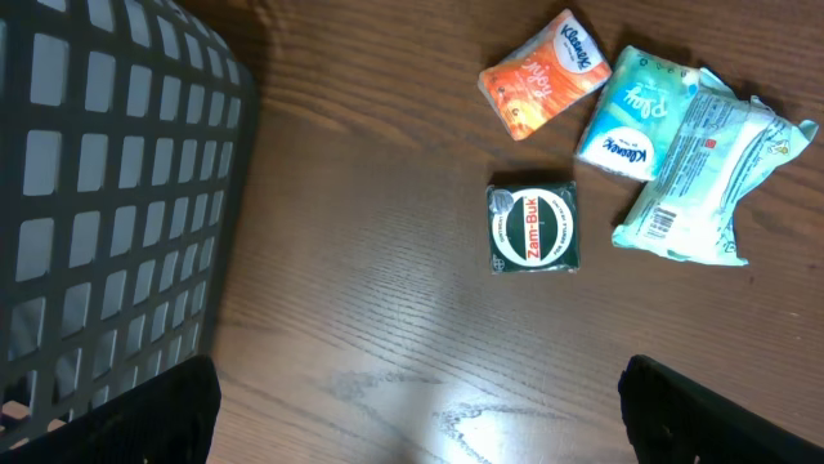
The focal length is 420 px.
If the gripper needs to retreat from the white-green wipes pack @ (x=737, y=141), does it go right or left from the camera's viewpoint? Left
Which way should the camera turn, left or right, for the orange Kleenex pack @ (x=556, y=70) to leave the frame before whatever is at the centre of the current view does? Left
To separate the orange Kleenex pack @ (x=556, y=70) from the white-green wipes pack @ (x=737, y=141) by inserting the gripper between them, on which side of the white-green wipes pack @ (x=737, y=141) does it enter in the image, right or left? Left
